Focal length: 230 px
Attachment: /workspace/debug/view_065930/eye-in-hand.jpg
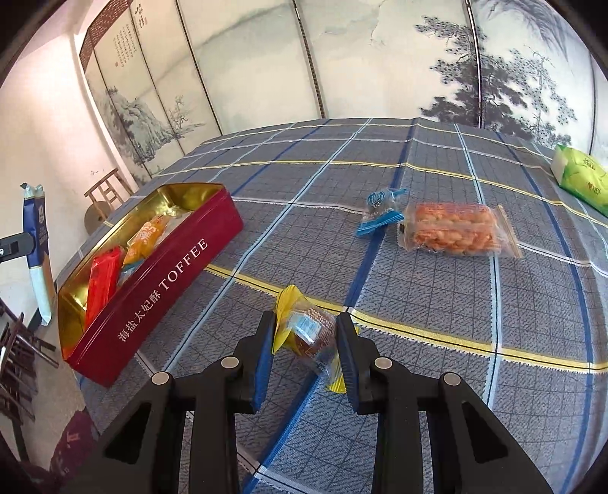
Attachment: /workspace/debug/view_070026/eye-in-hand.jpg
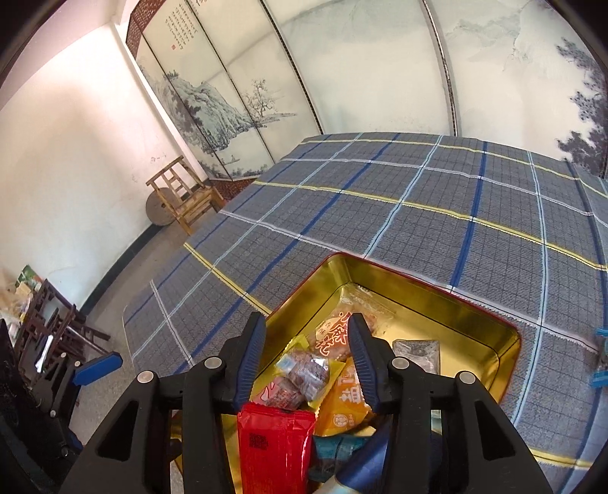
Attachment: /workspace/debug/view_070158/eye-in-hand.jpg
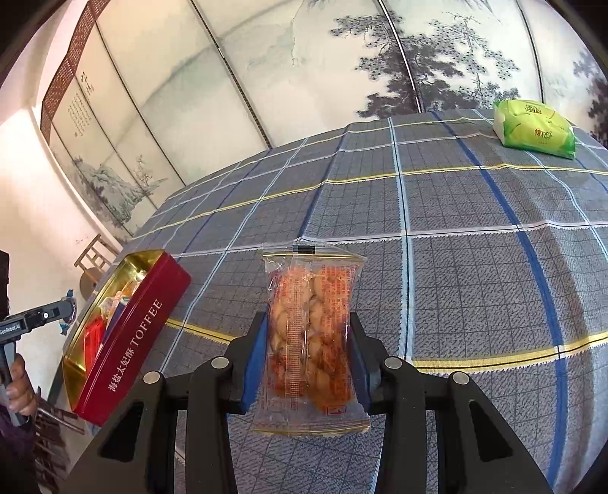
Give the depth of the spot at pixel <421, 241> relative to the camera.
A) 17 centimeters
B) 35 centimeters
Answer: A
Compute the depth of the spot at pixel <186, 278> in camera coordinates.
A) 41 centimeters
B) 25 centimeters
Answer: B
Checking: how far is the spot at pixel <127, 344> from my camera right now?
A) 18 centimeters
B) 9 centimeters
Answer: A
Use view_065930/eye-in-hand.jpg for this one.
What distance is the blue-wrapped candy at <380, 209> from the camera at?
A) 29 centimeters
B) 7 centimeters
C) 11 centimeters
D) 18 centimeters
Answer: D
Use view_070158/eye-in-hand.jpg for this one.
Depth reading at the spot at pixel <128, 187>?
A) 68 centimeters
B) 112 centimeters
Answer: B
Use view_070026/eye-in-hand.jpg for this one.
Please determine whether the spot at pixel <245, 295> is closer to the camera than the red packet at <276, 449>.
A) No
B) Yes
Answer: A
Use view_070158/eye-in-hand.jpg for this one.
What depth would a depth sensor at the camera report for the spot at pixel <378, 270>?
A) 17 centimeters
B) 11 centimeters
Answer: A
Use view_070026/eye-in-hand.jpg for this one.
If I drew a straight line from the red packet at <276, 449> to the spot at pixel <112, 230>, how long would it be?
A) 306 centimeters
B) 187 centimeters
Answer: A
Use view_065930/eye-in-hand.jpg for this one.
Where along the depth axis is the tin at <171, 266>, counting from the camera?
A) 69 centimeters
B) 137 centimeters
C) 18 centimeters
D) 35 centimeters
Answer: C
